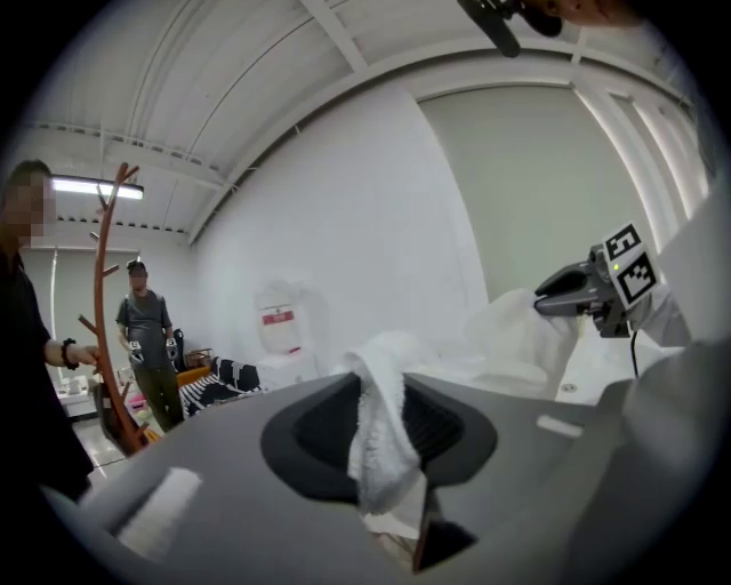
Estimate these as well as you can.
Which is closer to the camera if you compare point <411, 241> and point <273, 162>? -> In the depth comparison of point <411, 241> and point <273, 162>, the closer one is point <411, 241>.
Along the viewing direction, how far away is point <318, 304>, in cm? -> From the lens, point <318, 304> is about 105.4 cm away.
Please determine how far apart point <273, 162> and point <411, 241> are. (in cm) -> The straight-line distance between point <273, 162> and point <411, 241> is 159.7 cm.
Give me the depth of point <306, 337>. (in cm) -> Point <306, 337> has a depth from the camera of 110.1 cm.
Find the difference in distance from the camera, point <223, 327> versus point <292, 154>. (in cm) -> From the camera, point <223, 327> is more distant than point <292, 154> by 60.0 cm.
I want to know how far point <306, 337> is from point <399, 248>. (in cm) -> The Euclidean distance from point <306, 337> to point <399, 248> measures 82.3 cm.
